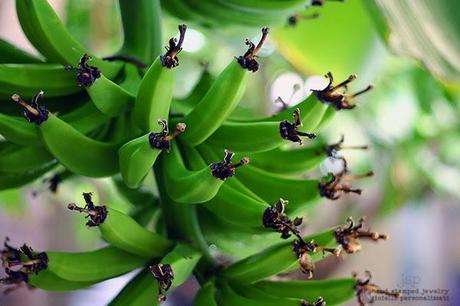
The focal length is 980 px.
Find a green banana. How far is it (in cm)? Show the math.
Location: (223, 95)
Endpoints: (188, 143), (267, 28)
Apparent span = √((267 − 188)² + (143 − 28)²) = 140 px
Real span ≈ 13.0 cm
Distance from the camera = focal length × real span / apparent span = 980 × 13.0 / 140 = 91.0 cm
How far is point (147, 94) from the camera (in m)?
0.918
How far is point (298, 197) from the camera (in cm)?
98.8
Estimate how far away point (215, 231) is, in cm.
101.5
